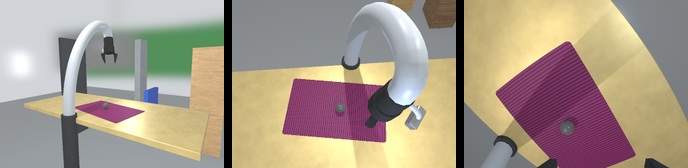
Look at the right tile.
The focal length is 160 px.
Prompt: pointing line of jaws within 0.05 m of the ball at 566,127
Reply YES or NO.
Response: NO

Prompt: How far should the end effector advance along its axis to be level with the ball at 566,127?
Response: 0.300 m

